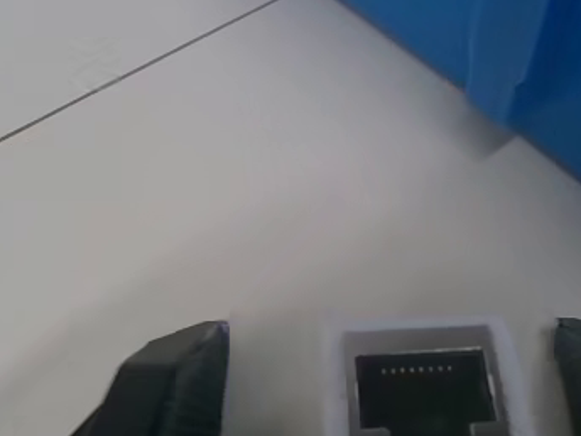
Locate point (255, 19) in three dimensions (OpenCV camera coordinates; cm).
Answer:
(-0.8, -4.8, 16.8)

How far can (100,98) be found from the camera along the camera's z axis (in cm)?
15.4

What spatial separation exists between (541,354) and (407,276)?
0.087 feet

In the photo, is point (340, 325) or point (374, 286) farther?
point (374, 286)

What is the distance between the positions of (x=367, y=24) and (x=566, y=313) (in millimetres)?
87

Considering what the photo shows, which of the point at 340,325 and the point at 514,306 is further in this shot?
the point at 514,306

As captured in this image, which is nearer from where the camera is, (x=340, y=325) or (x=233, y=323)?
(x=340, y=325)

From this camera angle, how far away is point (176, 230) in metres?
0.127

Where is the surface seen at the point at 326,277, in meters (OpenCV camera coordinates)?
(0.006, 0.011, 0.118)

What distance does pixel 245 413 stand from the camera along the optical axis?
100 millimetres

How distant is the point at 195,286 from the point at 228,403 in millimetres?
24

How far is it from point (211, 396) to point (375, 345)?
0.024 meters

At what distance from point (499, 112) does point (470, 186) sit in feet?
0.054

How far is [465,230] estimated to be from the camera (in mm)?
125

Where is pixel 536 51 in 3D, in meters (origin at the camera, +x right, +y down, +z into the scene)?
(0.040, -0.027, 0.109)

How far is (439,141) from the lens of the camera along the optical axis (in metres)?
0.139

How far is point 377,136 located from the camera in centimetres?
14.3

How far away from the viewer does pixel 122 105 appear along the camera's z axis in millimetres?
152

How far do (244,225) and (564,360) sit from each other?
62mm

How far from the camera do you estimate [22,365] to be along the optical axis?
4.33 inches

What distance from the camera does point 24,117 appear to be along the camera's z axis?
0.151 m
